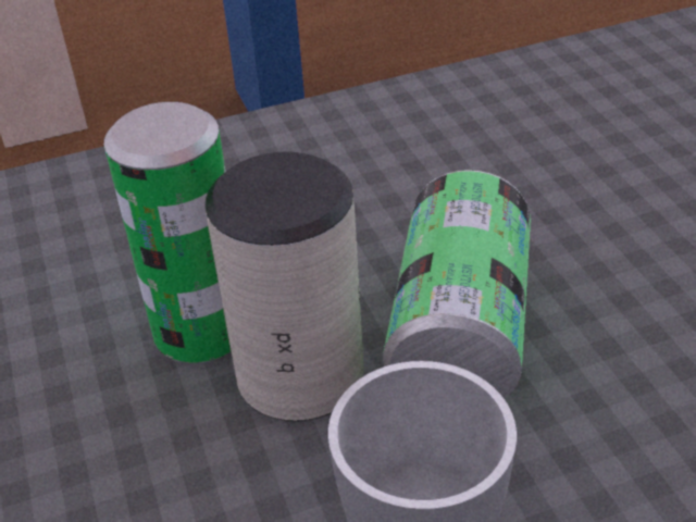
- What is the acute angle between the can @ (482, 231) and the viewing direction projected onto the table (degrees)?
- about 13°
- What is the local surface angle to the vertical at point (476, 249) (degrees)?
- about 78°
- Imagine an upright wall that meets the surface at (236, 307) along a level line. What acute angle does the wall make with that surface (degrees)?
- about 0°
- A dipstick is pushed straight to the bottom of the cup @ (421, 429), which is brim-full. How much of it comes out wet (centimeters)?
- about 5.9 centimeters
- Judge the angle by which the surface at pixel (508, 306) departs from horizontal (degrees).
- about 48°
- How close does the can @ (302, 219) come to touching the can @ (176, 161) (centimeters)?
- about 0.6 centimeters
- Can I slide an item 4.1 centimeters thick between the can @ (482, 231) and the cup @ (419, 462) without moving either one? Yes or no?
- no
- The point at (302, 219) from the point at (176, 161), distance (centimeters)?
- about 6.7 centimeters
